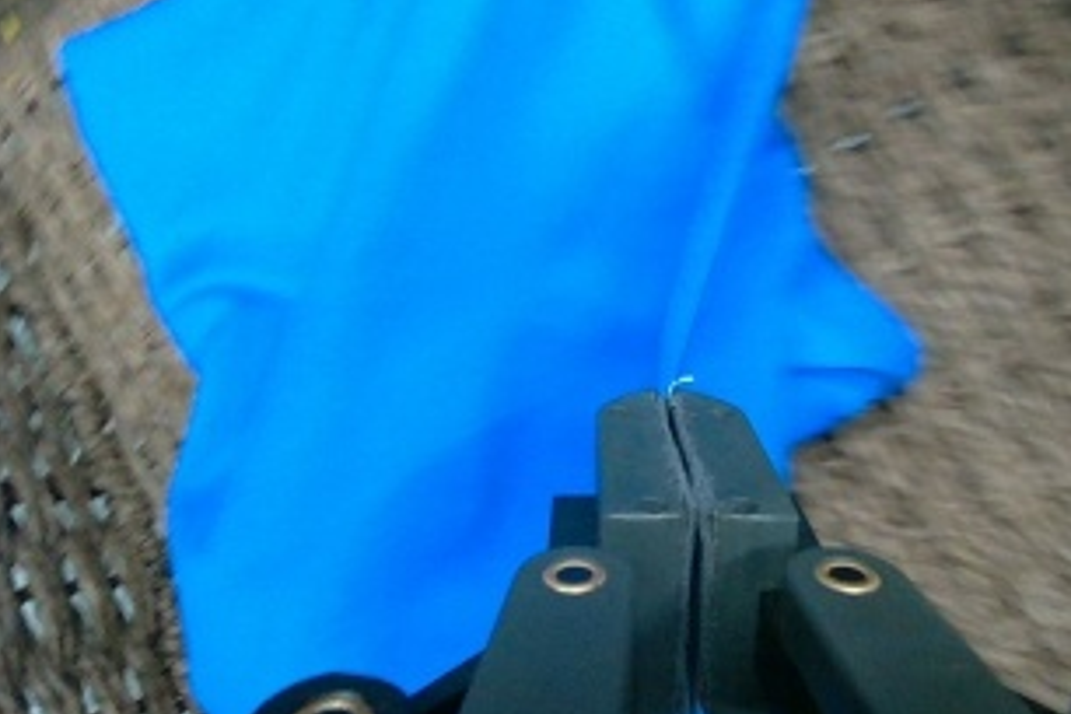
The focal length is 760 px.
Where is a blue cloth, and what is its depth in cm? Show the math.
Pixel: (456, 190)
Edges: (194, 365), (814, 235)
Size in pixels = sqrt((814 - 194)**2 + (365 - 235)**2) = 633 px
Real size ~ 13.7 cm
Distance from the camera = focal length * real size / size in pixels = 760 * 13.7 / 633 = 16.4 cm
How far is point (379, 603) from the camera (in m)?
0.151
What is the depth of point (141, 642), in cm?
17.4
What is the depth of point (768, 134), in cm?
15.6
